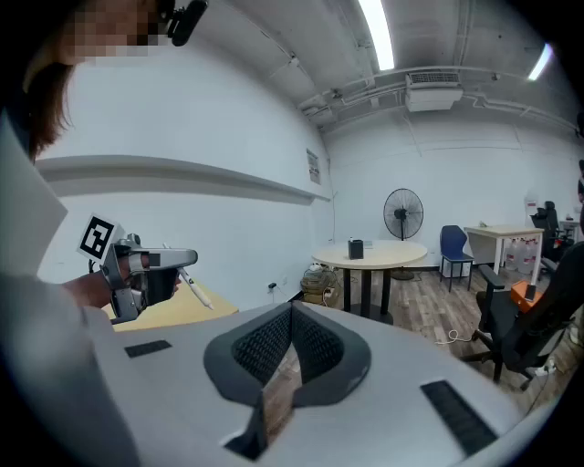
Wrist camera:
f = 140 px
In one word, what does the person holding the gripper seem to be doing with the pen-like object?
Holding

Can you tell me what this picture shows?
A fisheye view of a white-walled room shows a person holding a gripper device with a pen-like object, with a round table, a fan and some chairs in the background.

Can you tell how much farther the camera is from the point at [286, 114] than from the point at [349, 306], in m?
0.24

depth from camera for the small pen holder seen at [355, 248]
Answer in m.
0.84

is the point at [391, 291] closer than 3 metres to the camera
yep

What's the camera depth reading for the marker seen at [193, 288], in m?
0.19

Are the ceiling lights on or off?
The ceiling lights are on.

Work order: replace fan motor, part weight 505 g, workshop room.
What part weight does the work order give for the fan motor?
The work order gives a part weight of 505 g.

